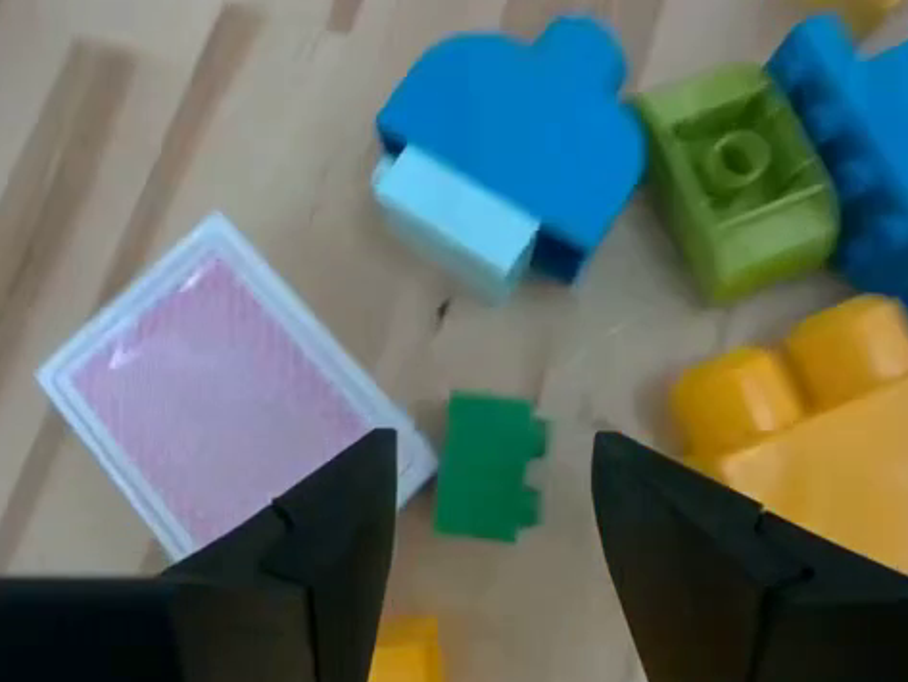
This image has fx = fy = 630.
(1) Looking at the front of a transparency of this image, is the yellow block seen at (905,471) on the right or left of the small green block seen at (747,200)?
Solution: right
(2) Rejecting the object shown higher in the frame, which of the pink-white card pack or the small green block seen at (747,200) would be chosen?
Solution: the pink-white card pack
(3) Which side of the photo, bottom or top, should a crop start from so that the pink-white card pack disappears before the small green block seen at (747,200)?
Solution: bottom
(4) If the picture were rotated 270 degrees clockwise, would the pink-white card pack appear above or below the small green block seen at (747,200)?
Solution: below
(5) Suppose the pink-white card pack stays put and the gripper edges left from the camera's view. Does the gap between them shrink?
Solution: yes
